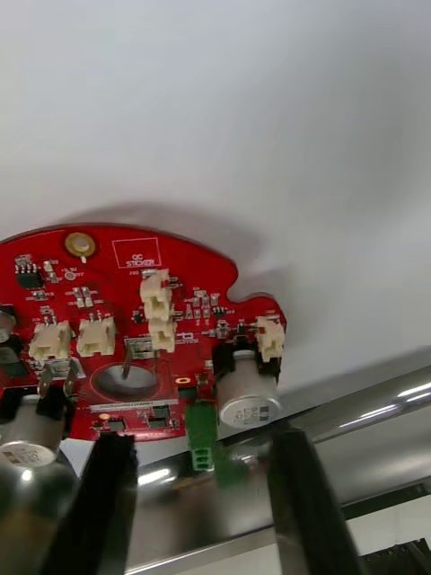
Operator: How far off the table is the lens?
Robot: 3 inches
